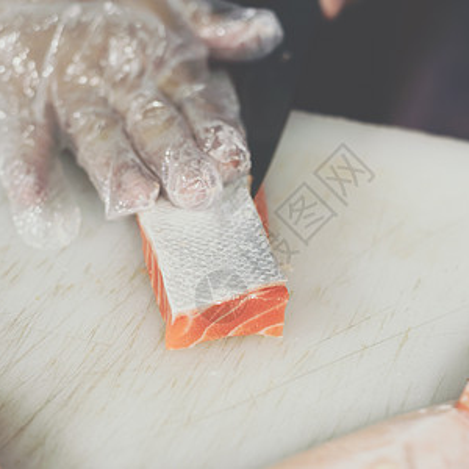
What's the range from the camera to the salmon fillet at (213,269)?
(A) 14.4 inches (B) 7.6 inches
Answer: (A) 14.4 inches
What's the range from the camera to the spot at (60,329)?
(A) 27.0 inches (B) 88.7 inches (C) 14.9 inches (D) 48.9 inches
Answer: (C) 14.9 inches
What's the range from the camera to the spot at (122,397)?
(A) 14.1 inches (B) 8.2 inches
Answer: (A) 14.1 inches
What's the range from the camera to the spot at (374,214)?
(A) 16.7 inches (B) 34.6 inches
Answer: (A) 16.7 inches
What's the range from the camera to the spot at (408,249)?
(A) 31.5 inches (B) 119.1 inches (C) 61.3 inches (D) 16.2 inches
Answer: (D) 16.2 inches
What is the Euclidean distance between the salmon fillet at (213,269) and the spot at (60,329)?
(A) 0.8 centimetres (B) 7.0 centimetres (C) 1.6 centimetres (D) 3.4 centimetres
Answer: (B) 7.0 centimetres
